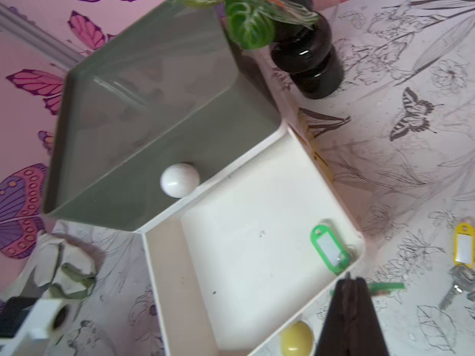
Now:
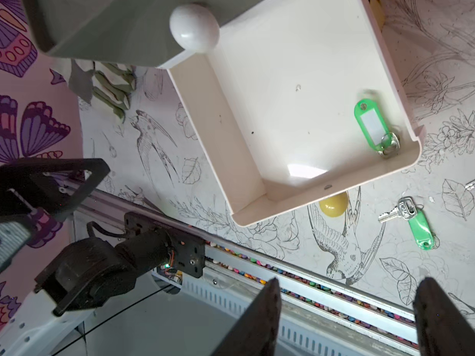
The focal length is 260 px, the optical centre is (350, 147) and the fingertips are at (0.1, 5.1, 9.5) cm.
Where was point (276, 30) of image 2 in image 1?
[245, 191]
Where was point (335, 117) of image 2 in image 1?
[296, 253]
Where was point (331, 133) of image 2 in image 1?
[293, 270]
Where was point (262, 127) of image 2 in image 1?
[225, 283]
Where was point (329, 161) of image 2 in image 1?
[290, 297]
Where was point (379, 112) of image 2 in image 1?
[333, 235]
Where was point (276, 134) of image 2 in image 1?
[239, 286]
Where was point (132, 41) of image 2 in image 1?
[123, 201]
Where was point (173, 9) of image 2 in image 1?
[165, 168]
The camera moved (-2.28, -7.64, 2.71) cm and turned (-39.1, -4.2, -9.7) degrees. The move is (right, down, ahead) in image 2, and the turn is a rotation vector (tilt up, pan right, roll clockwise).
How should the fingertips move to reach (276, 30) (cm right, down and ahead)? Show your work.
In image 1: (245, 191)
Lens distortion: small, but non-square pixels can throw off triangulation
Estimated depth ~ 25.5 cm
Right of the camera ~ -7.2 cm
Down from the camera ~ -10.7 cm
From the fingertips = (right, down, depth) - fingertips = (-7.2, -10.7, 25.5) - (0.1, 5.1, 9.5) = (-7.3, -15.8, 16.0) cm
Between the fingers? no
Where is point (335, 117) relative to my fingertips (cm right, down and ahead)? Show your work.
In image 1: (296, 253)
Lens distortion: small, but non-square pixels can throw off triangulation
Estimated depth ~ 25.8 cm
Right of the camera ~ -1.4 cm
Down from the camera ~ -2.7 cm
From the fingertips = (right, down, depth) - fingertips = (-1.4, -2.7, 25.8) - (0.1, 5.1, 9.5) = (-1.5, -7.8, 16.3) cm
Between the fingers? no
